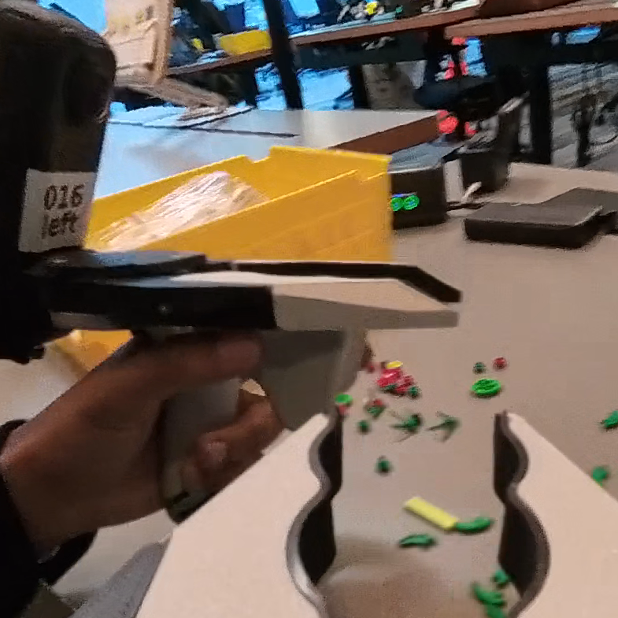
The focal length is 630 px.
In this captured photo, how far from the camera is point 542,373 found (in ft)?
1.33

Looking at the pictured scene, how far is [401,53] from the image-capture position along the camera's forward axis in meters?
2.73

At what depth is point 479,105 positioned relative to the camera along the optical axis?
121.68 inches

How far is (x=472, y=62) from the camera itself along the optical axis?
152.94 inches

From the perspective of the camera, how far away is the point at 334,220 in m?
0.57
